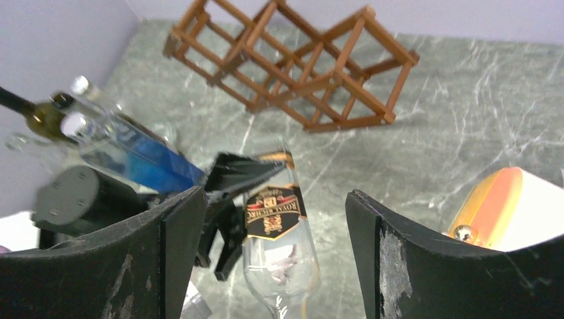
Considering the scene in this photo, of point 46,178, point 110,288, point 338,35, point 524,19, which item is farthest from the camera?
point 46,178

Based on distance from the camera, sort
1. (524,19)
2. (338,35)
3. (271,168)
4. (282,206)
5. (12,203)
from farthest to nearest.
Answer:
(12,203)
(524,19)
(338,35)
(271,168)
(282,206)

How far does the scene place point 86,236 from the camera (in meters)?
0.082

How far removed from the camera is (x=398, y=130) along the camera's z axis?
23.03 inches

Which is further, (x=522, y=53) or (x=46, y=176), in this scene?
(x=46, y=176)

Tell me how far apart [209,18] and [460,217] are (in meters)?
0.609

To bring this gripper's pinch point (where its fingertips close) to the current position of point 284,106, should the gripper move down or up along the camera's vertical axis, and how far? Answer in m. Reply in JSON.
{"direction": "up", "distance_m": 0.124}

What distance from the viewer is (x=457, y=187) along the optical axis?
1.708 feet

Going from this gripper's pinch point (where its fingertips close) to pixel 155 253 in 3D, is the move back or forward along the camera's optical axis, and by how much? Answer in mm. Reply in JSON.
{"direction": "back", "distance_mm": 55}

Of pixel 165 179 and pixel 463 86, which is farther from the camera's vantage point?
pixel 463 86

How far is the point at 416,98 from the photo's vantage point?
0.601m

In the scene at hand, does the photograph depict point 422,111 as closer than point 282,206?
No

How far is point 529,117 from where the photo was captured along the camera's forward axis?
535 mm

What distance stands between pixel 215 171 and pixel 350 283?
0.339 metres

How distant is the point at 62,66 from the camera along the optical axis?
2.480 feet

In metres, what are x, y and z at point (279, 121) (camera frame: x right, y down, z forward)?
(-0.019, -0.082, 0.658)

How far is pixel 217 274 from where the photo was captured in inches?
12.69

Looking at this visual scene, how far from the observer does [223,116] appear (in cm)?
70.1

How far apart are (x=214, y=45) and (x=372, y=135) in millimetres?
504

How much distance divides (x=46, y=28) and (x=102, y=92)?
0.352 meters

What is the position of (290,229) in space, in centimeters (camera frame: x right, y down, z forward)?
(0.4, 6.7, 27.2)

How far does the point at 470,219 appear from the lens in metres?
0.348

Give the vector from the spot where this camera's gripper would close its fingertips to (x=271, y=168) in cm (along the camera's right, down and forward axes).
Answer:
(-1.2, -0.7, 17.4)

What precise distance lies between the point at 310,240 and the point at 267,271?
0.164ft

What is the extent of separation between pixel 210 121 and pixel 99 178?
17.65 inches

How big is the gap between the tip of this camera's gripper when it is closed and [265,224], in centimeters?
13.8

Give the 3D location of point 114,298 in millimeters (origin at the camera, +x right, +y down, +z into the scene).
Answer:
(-44, 35, 72)
